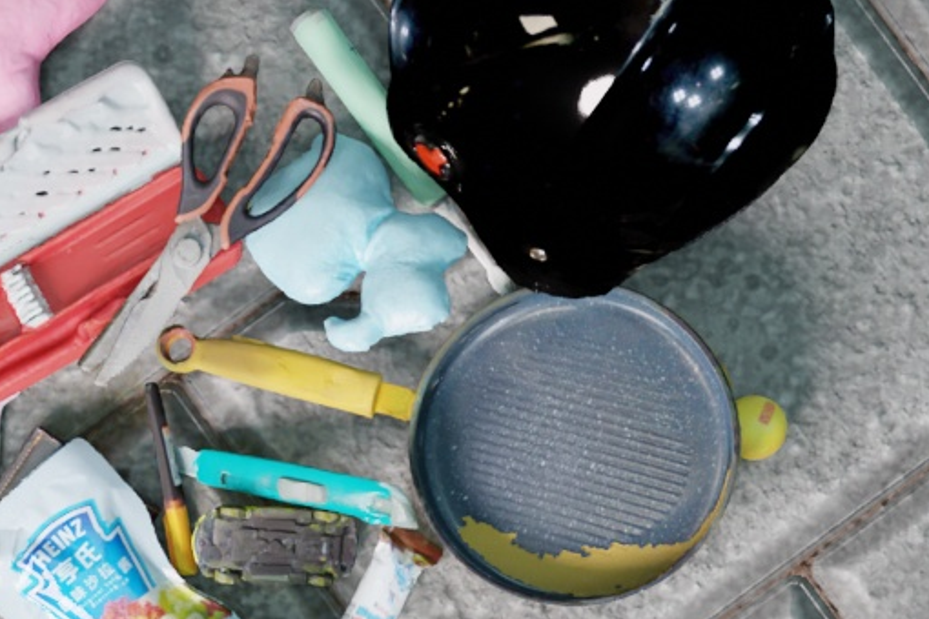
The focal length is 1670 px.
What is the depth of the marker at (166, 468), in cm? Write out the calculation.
Edge pixels: (158, 383), (184, 577)
Actual size parallel to the image plane: about 12.2 cm
Apparent size = sqrt((184 - 158)^2 + (577 - 383)^2) = 196 px
Depth = focal length * actual size / apparent size = 1670 * 12.2 / 196 = 103.9 cm
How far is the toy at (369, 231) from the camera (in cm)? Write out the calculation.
Edge pixels: (277, 169), (435, 328)
Actual size parallel to the image plane: about 13.7 cm
Apparent size = sqrt((435 - 277)^2 + (328 - 169)^2) = 224 px
Depth = focal length * actual size / apparent size = 1670 * 13.7 / 224 = 102.1 cm
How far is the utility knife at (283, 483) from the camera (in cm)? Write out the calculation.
Edge pixels: (175, 456), (415, 513)
Actual size parallel to the image plane: about 15.1 cm
Apparent size = sqrt((415 - 175)^2 + (513 - 456)^2) = 247 px
Depth = focal length * actual size / apparent size = 1670 * 15.1 / 247 = 102.1 cm
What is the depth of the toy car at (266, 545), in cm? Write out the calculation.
Edge pixels: (193, 542), (357, 548)
Actual size parallel to the image plane: about 10.3 cm
Apparent size = sqrt((357 - 193)^2 + (548 - 542)^2) = 164 px
Depth = focal length * actual size / apparent size = 1670 * 10.3 / 164 = 104.9 cm
